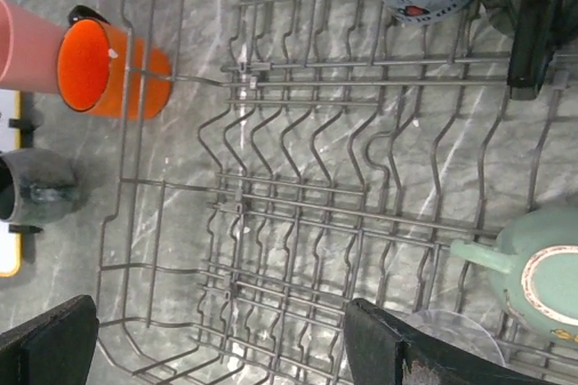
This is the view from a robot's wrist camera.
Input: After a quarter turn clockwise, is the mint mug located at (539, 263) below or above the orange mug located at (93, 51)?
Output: below
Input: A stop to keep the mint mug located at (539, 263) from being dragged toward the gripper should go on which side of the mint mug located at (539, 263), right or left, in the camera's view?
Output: left
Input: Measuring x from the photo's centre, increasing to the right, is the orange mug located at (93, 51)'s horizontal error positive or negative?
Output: negative
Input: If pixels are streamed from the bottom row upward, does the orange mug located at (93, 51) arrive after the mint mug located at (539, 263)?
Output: yes
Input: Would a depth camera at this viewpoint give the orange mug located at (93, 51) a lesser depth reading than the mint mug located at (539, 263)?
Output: no
